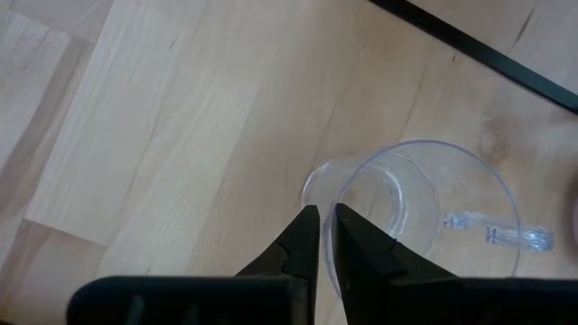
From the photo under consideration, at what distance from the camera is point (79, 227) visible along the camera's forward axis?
16.9 cm

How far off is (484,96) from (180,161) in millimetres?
202

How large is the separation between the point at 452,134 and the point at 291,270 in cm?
17.6

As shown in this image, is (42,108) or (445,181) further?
(445,181)

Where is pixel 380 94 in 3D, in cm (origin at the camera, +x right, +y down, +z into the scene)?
(5.7, -4.5, 18.6)

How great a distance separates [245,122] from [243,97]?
15mm

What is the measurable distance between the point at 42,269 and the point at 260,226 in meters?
0.13

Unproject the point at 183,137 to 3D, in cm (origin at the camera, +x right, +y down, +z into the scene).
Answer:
(-6.4, -1.6, 17.3)

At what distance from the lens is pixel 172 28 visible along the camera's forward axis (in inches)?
6.65

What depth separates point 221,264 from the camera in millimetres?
180

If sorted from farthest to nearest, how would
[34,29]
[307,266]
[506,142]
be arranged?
[506,142], [34,29], [307,266]

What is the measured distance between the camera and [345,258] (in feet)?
0.26

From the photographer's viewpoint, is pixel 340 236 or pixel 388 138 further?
pixel 388 138

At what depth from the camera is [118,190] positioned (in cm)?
17.0

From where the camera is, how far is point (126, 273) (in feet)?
0.57

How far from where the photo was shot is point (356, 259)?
71 millimetres

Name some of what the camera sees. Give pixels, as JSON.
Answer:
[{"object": "clear glass", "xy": [424, 212]}]

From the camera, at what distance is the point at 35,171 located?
6.48 inches
